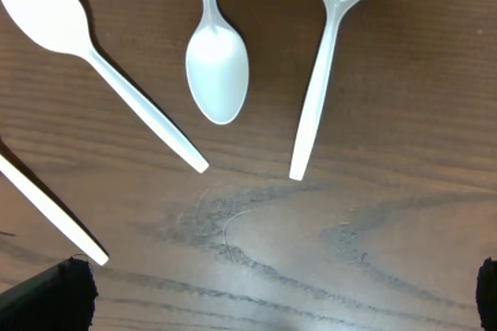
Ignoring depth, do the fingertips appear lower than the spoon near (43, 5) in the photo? Yes.
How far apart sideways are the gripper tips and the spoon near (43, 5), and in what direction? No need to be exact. Looks like 14 centimeters to the left.
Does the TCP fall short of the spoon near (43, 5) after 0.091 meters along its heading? yes
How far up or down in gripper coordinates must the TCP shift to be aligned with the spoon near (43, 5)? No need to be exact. The gripper should go 4 centimeters up.
